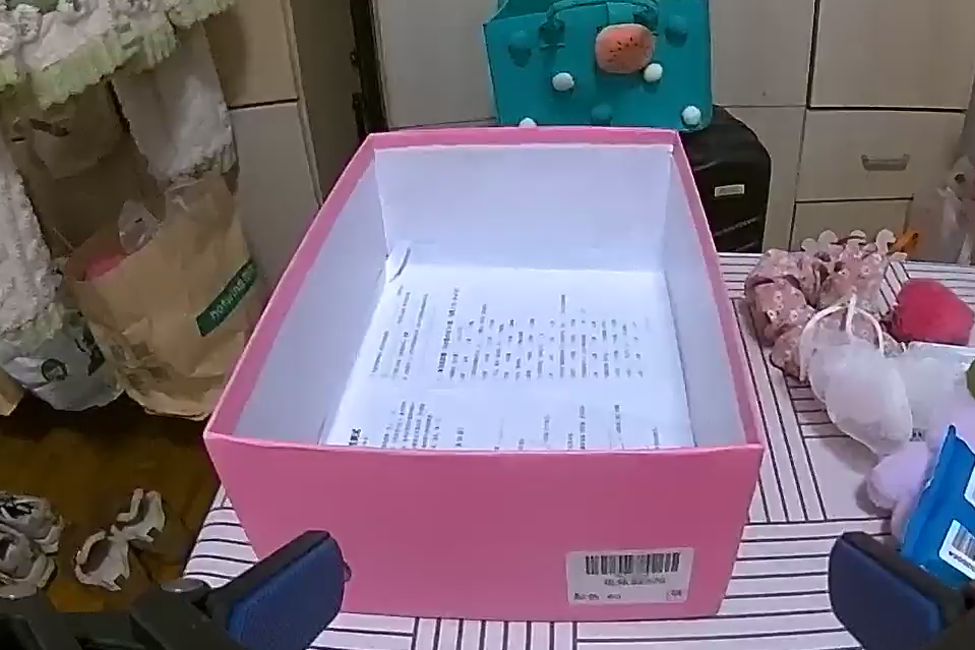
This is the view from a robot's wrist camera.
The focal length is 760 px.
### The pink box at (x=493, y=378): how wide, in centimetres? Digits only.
20.7

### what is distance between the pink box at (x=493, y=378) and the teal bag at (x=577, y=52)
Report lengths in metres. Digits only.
0.631

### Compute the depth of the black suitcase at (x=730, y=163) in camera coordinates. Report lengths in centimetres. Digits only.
102.2

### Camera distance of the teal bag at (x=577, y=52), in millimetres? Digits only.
923

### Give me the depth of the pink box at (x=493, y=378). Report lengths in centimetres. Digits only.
44.6

